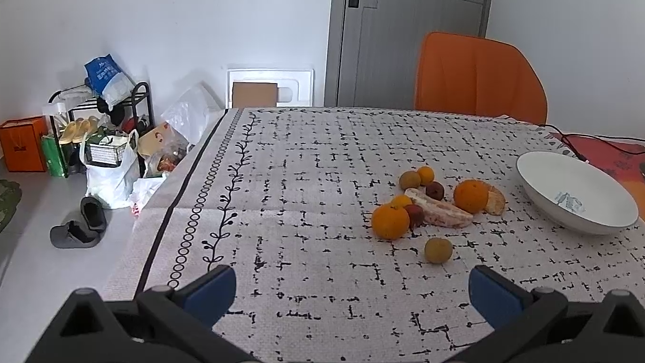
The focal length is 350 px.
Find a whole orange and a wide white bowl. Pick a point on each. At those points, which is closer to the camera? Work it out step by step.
Whole orange: at (472, 193), depth ≈ 40.3 cm
Wide white bowl: at (572, 191), depth ≈ 47.8 cm
Depths: 40.3 < 47.8
Closer: whole orange
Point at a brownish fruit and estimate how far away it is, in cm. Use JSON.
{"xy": [435, 189], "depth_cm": 42.4}
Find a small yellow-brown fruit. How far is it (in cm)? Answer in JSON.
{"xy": [437, 249], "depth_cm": 32.7}
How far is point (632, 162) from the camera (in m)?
0.670
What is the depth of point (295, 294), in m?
0.281
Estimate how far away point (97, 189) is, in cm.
143.2
